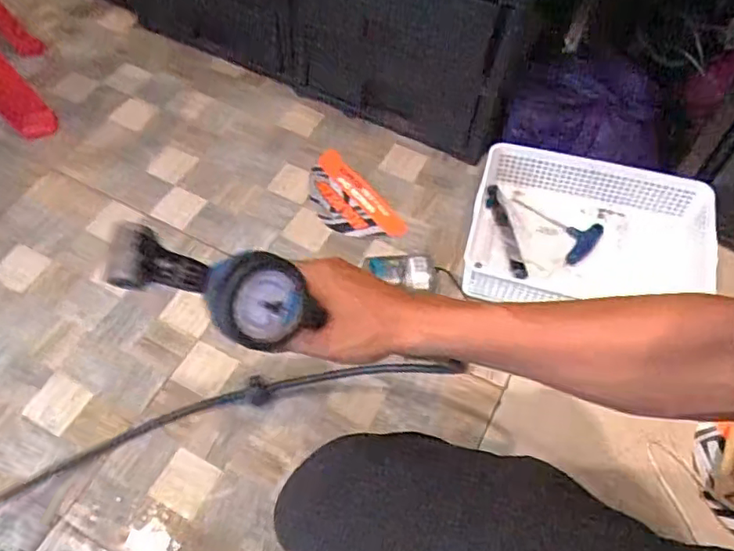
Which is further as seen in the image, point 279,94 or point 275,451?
point 279,94

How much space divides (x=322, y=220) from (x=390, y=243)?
0.378 ft

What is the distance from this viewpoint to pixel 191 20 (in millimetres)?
1111

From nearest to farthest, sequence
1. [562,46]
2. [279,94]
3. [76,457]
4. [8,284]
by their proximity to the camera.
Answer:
1. [76,457]
2. [8,284]
3. [562,46]
4. [279,94]

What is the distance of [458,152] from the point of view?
44.20 inches

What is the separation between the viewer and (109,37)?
1.172 m

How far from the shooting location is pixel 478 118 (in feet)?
3.330

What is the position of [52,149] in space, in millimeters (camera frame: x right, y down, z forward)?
(-528, -212, 1007)

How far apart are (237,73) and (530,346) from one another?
890mm

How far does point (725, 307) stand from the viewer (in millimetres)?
402

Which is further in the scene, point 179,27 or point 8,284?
point 179,27

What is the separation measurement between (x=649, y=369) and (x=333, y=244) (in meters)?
0.575

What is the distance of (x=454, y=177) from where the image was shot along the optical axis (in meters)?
1.002

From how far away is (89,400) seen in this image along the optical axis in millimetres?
784

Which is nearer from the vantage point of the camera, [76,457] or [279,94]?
[76,457]

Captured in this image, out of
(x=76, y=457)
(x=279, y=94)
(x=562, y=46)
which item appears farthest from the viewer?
(x=279, y=94)

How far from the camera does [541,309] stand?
1.440ft

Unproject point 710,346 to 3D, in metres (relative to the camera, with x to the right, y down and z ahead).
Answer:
(0.228, 0.047, 0.398)

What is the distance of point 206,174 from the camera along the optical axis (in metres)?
0.982

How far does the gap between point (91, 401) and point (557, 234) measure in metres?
0.707

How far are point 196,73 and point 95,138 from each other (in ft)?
0.727

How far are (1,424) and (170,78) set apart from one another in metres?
0.651

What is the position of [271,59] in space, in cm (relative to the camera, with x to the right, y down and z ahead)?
(-17.1, -38.8, 107.6)
